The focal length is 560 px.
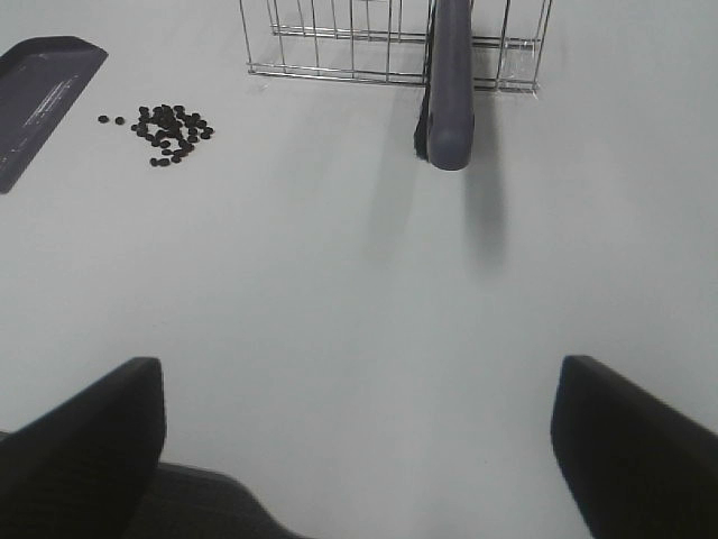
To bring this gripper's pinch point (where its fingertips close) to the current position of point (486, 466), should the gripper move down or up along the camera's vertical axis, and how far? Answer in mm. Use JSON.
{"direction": "down", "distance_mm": 96}

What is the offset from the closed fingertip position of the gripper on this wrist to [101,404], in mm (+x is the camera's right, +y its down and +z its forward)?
(-43, -6, -27)

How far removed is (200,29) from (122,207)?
0.281 m

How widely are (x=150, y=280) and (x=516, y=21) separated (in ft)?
1.597

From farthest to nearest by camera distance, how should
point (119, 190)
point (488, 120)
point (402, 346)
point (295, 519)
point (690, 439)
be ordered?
point (488, 120)
point (119, 190)
point (402, 346)
point (295, 519)
point (690, 439)

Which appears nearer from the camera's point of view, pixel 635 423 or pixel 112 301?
pixel 635 423

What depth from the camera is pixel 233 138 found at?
1.738 feet

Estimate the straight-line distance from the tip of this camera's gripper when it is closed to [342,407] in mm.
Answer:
248

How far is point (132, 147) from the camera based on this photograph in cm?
52.6

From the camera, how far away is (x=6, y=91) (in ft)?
1.925

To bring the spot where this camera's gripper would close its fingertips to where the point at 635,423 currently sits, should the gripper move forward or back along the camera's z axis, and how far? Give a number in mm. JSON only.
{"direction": "back", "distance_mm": 29}

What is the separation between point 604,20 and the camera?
2.077ft

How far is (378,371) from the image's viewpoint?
1.222 feet

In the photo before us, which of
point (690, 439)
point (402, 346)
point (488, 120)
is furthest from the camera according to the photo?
point (488, 120)

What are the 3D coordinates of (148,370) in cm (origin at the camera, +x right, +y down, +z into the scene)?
(-4.1, 2.3, 11.0)

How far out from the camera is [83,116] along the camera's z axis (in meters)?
0.558

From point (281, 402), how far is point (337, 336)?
0.194ft

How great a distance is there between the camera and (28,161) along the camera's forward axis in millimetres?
518

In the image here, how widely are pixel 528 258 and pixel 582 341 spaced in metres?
0.075

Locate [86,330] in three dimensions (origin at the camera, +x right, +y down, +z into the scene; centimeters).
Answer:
(-19.3, 5.7, 40.1)

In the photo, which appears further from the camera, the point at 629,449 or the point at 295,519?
the point at 295,519

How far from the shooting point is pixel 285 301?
41.1cm

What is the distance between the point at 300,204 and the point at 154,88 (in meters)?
0.235

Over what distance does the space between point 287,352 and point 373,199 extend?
15.6cm

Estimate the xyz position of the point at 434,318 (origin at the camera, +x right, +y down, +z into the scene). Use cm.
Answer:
(5.3, 4.8, 39.7)

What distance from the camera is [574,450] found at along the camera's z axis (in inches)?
4.41

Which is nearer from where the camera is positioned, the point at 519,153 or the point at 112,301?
the point at 112,301
